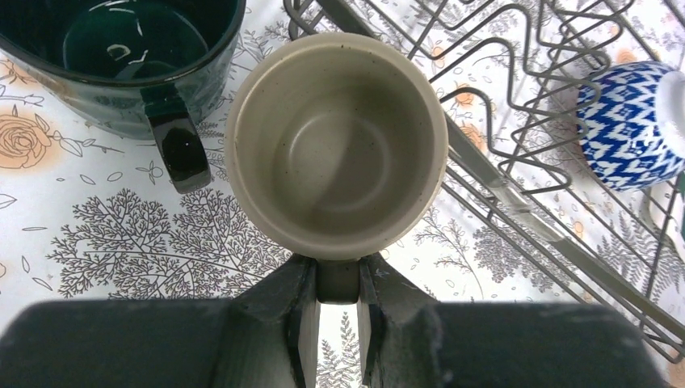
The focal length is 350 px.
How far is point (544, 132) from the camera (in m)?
0.312
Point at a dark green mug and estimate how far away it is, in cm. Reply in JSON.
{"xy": [129, 56], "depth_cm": 18.7}
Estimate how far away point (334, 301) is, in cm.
11.6
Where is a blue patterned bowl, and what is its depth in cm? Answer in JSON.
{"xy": [633, 141], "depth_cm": 26.5}
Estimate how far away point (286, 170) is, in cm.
13.4
